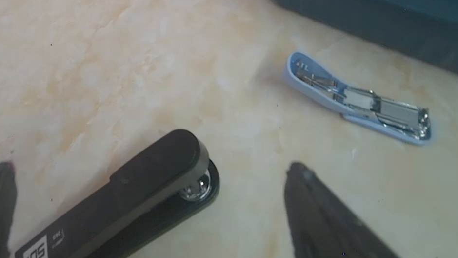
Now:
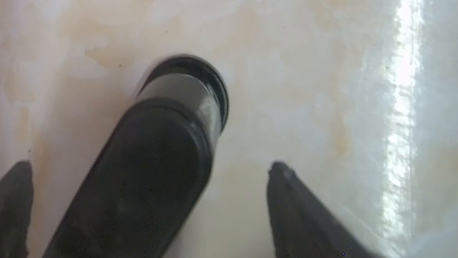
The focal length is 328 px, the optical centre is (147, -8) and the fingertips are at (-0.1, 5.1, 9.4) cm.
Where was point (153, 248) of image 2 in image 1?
[161, 179]
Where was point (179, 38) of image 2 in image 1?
[206, 148]
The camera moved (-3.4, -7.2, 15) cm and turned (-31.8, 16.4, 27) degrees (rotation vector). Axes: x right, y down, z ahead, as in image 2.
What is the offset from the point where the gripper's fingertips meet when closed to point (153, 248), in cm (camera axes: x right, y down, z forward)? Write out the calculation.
In image 1: (161, 179)
Lens distortion: small
Without the rotation = (161, 179) rotated by (31.8, -16.4, -27) degrees = (105, -17)
Disparity in y = -17 - 248 = -265 px
Pixels from centre = -17 - (-8) = -9 px
Depth = (focal length · move down - pixels from centre · move ahead) / disparity = (328 · (-7.2) - (-9) · 15) / (-265) = (-2361.6 - (-135)) / (-265) = -2226.6 / (-265) = 8.4 cm
Right of the camera ≈ 0.2 cm
Down from the camera ≈ 6.1 cm
From the fingertips = (right, down, depth) - fingertips = (0.2, 6.1, 8.4) - (-0.1, 5.1, 9.4) = (0.3, 1.0, -1.0) cm
Would the fingertips close on that exact spot? yes
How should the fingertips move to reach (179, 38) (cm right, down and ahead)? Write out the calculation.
In image 1: (206, 148)
Lens distortion: small, but non-square pixels can throw off triangulation
Depth ≈ 14.7 cm
Right of the camera ≈ 1.4 cm
Down from the camera ≈ 1.9 cm
From the fingertips = (right, down, depth) - fingertips = (1.4, 1.9, 14.7) - (-0.1, 5.1, 9.4) = (1.5, -3.2, 5.3) cm
Would the fingertips close on that exact spot? no
